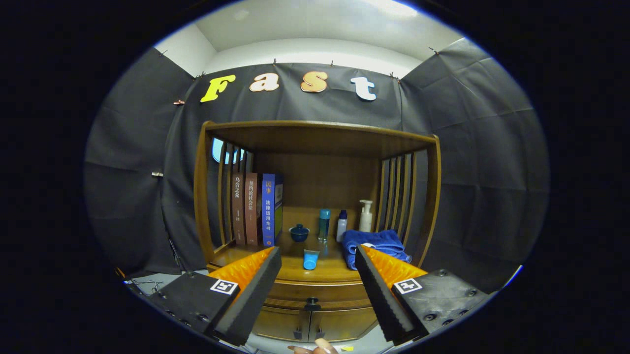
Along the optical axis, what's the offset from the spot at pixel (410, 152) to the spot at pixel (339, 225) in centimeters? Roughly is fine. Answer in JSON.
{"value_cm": 12}

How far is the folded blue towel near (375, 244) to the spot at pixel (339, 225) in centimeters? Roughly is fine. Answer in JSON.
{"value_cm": 18}

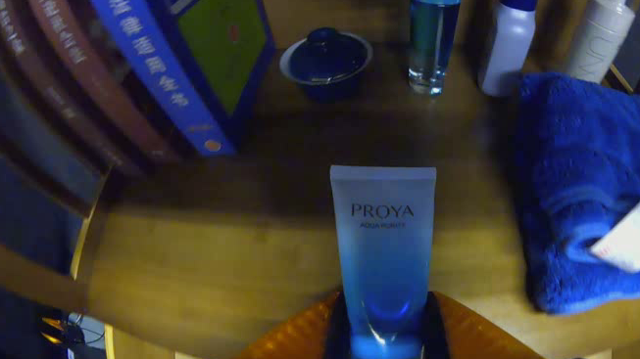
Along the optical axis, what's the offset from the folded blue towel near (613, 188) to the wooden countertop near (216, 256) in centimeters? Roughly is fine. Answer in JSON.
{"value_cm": 10}

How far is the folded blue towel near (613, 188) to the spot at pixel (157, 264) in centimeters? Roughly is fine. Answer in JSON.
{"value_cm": 31}

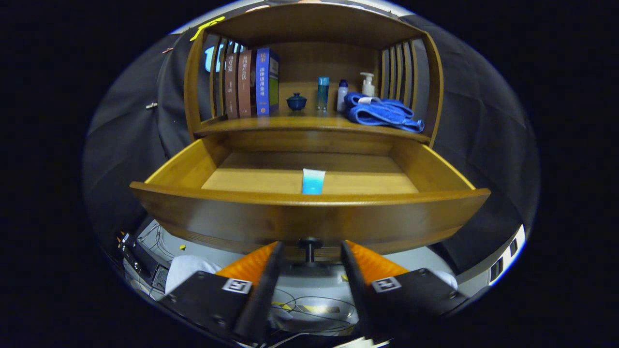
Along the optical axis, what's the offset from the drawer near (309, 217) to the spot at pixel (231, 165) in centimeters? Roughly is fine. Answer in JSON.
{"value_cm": 24}

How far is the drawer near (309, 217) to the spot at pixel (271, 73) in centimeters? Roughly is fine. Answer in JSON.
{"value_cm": 48}

